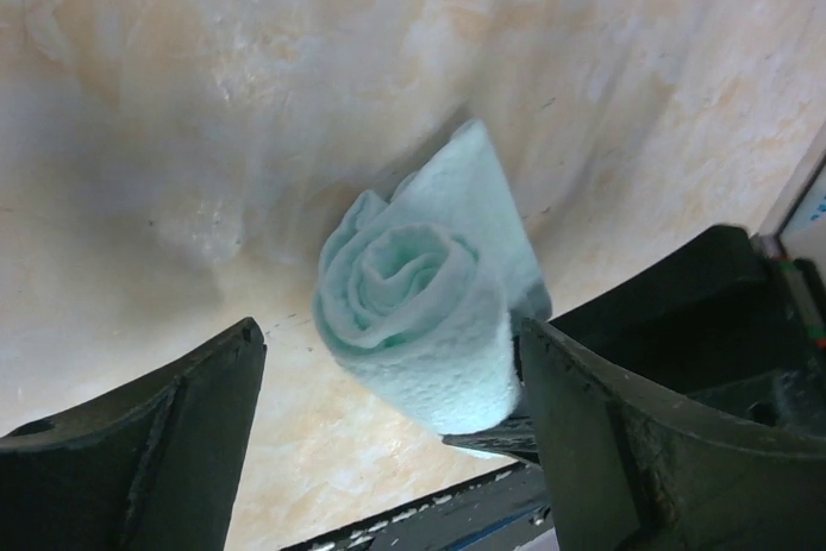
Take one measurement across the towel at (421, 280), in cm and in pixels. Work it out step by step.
True size ~ 8.8 cm
Endpoints: (390, 199), (479, 430)
Size in the image = sqrt((479 - 390)**2 + (430 - 199)**2) = 248 px
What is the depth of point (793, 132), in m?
0.391
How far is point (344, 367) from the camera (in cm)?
15.3
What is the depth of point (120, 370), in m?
0.147
